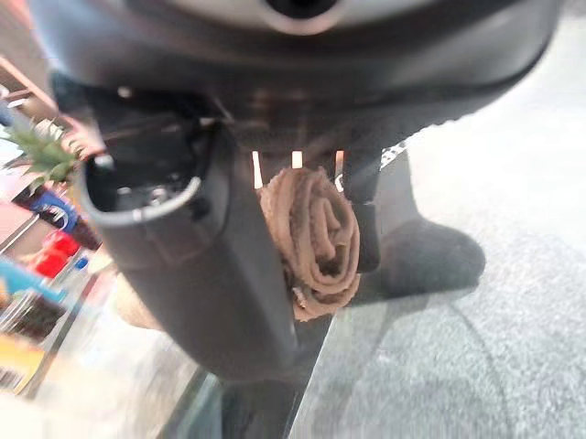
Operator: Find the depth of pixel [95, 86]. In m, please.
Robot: Maybe 0.048 meters.
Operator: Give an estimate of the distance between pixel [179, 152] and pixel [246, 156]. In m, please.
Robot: Estimated: 0.018 meters.
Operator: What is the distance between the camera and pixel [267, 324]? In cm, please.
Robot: I'd estimate 8.2 centimeters.
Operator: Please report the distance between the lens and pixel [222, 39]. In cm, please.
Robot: I'd estimate 4.4 centimeters.
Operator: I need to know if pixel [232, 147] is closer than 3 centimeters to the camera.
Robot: nope
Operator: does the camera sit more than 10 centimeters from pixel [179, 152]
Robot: nope
